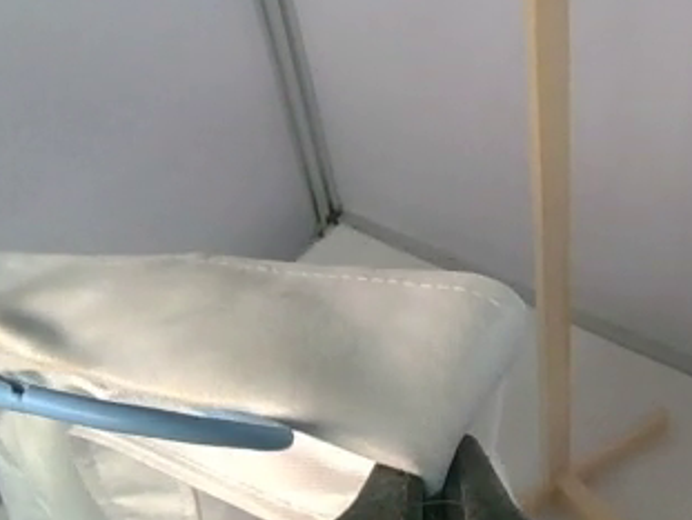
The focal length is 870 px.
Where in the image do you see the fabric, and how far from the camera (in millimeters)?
[239,338], 155 millimeters

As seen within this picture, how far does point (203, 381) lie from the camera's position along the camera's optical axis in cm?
14.9

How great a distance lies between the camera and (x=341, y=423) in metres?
0.133

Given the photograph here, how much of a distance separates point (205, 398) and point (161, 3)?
0.859 m

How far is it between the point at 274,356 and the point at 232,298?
2.1cm

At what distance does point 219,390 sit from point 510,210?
85.4cm

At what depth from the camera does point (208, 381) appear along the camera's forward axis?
0.148 meters

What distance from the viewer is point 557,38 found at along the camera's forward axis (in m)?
0.502

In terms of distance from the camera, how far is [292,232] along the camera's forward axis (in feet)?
3.945

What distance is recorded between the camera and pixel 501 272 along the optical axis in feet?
3.440

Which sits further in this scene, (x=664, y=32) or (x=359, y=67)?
(x=359, y=67)

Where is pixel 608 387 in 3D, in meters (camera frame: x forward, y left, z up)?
(0.882, -0.276, -0.134)

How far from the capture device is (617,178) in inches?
32.90

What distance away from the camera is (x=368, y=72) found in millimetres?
1006

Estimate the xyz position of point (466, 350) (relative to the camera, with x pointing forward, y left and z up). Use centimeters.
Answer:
(14.1, -2.0, -1.5)

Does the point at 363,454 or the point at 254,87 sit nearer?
the point at 363,454

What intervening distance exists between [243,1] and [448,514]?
97.1 centimetres

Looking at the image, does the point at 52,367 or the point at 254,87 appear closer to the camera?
the point at 52,367
